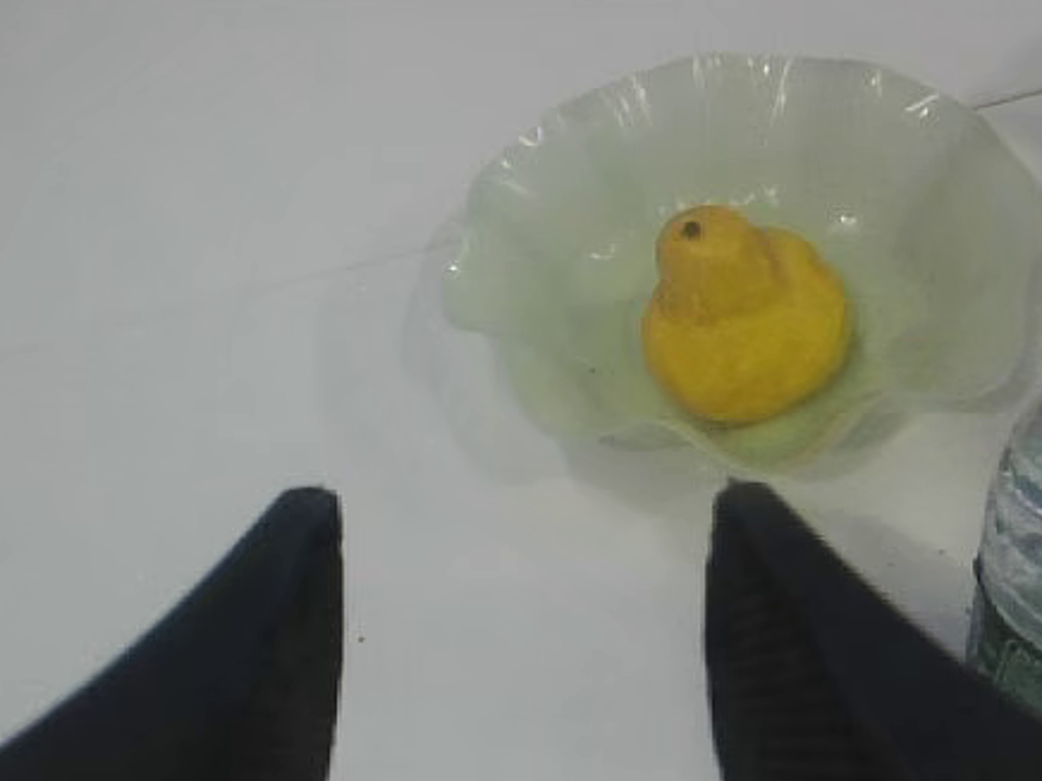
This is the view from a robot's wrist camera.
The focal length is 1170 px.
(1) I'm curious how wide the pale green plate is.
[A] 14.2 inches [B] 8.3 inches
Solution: B
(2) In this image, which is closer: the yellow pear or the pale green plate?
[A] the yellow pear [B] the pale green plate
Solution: A
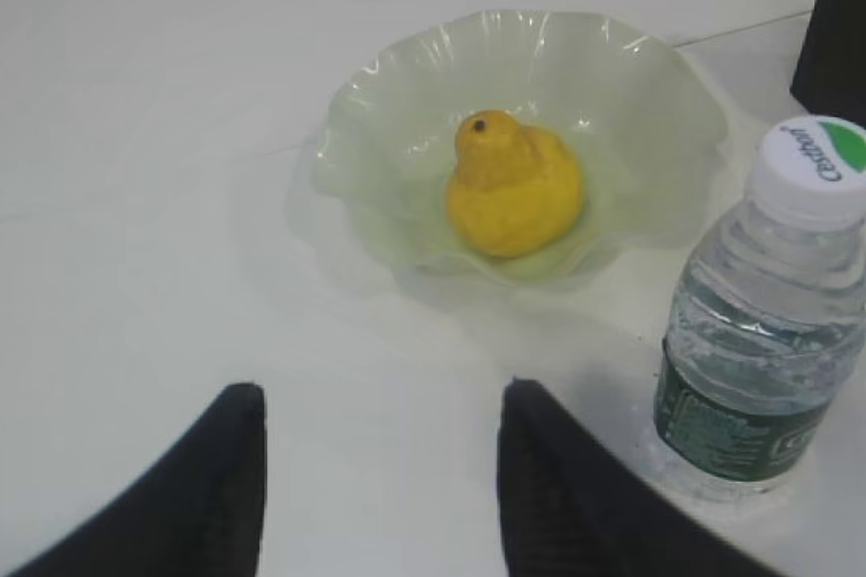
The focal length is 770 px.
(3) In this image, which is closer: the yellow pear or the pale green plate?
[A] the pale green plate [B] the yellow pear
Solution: B
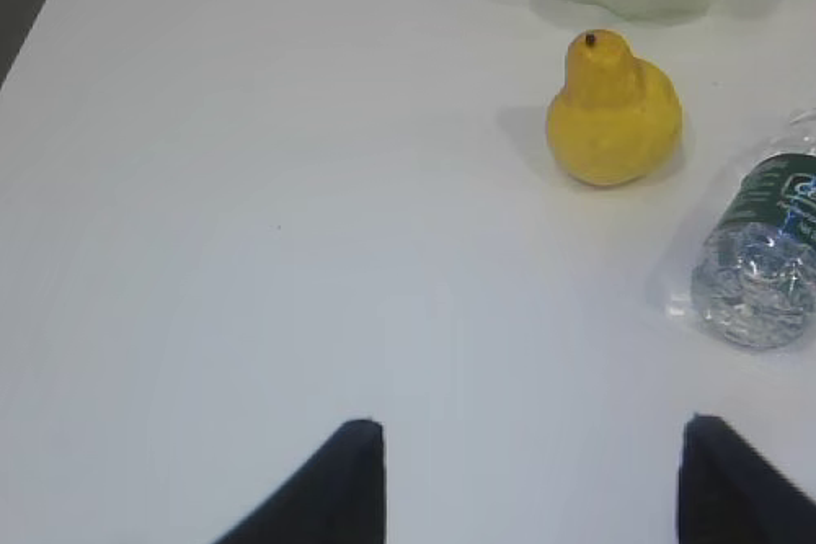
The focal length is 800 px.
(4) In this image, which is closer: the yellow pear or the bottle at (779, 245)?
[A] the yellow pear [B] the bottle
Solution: B
